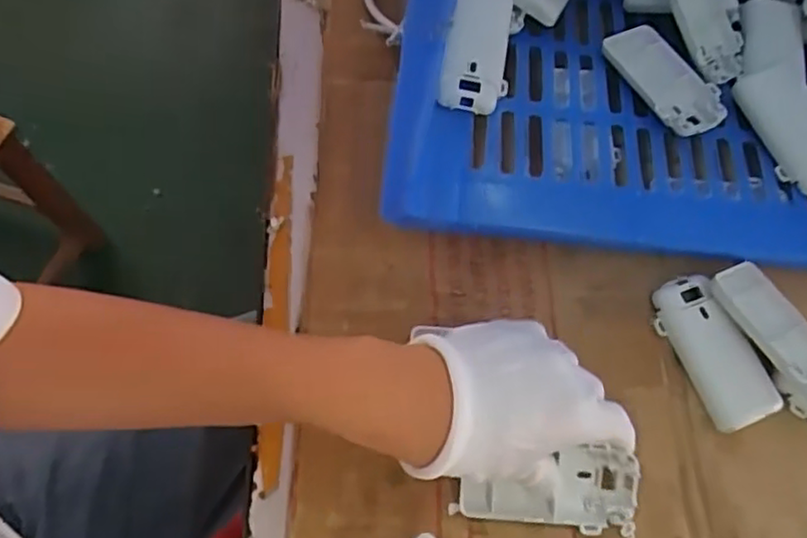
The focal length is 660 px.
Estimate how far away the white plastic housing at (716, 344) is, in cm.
41.7
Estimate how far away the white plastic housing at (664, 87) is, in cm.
47.5
